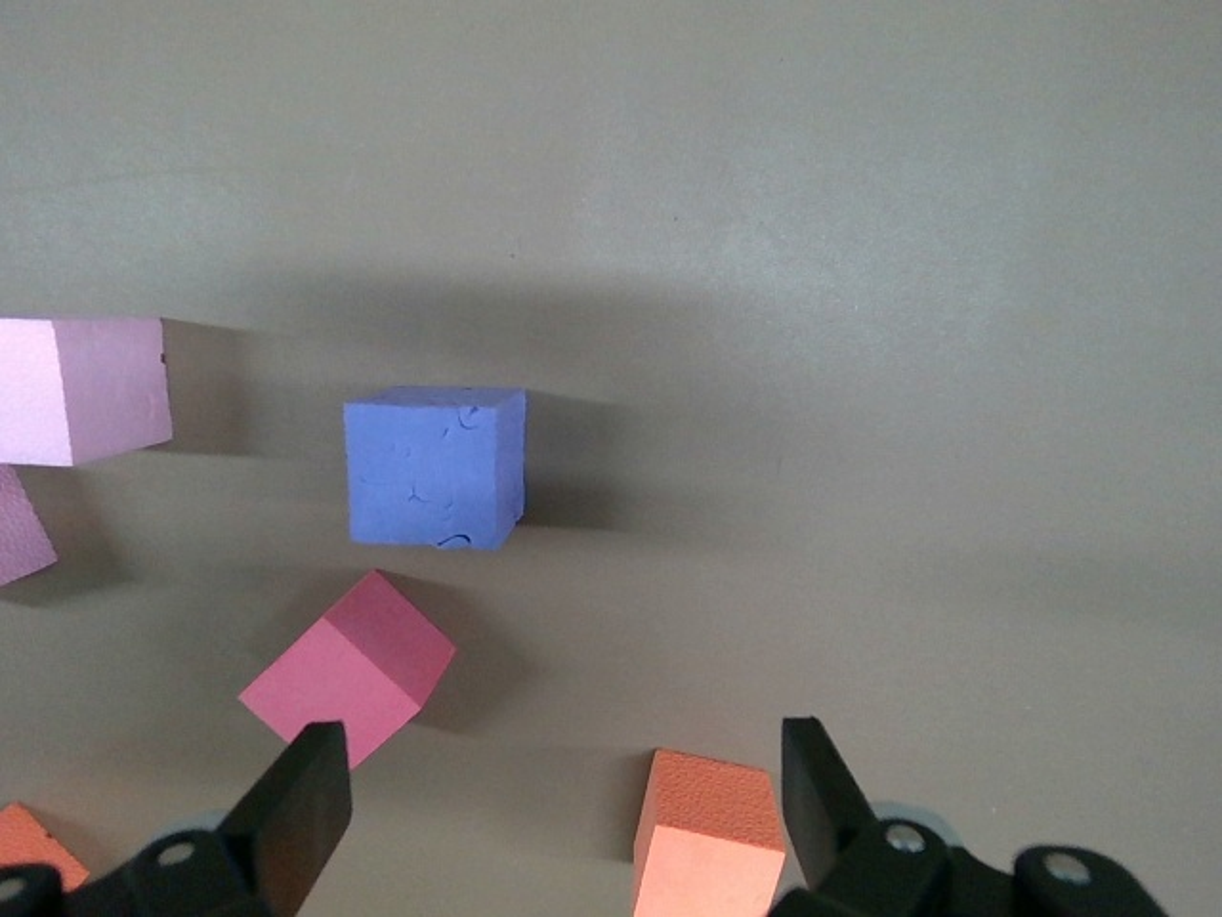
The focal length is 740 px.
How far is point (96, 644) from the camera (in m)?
0.390
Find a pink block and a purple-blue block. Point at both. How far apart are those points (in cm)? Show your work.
Pink block: pixel (371, 660), depth ~ 31.9 cm
Purple-blue block: pixel (434, 453), depth ~ 29.5 cm
Gap in the image plane ~ 9.5 cm
Depth gap = 31.9 - 29.5 = 2.4 cm
Distance = sqrt(gap in the image plane**2 + depth gap**2) = sqrt(9.5**2 + 2.4**2) = 9.8 cm
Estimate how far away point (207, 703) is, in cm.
39.4
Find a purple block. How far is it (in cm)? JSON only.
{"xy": [27, 553], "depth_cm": 36.5}
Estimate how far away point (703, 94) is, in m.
0.314
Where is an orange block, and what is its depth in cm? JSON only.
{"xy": [711, 845], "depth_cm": 32.6}
